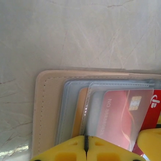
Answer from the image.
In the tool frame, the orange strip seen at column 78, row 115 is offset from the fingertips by 0.2 inches left, 0.8 inches up and 0.1 inches forward.
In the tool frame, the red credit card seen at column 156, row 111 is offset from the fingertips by 2.1 inches right, 0.3 inches up and 0.9 inches forward.
